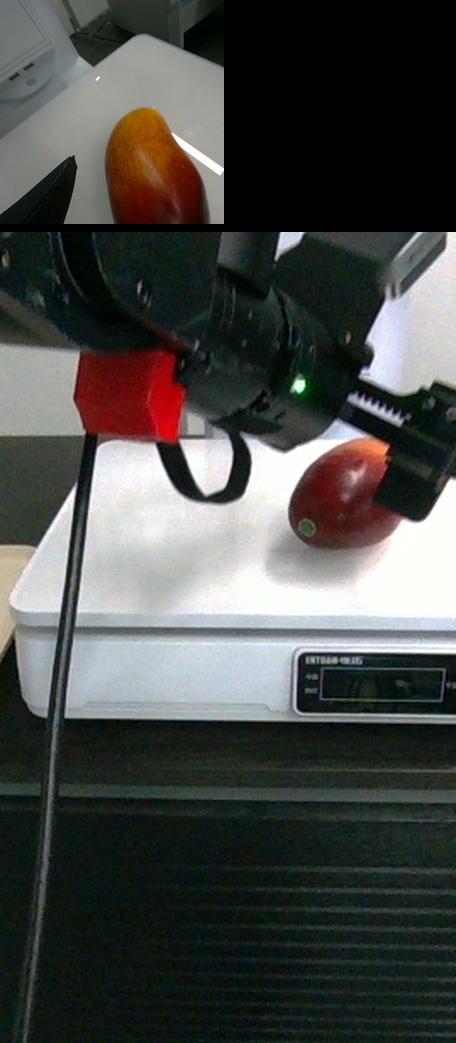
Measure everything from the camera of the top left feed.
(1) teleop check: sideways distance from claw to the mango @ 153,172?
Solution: right by 0.1 inches
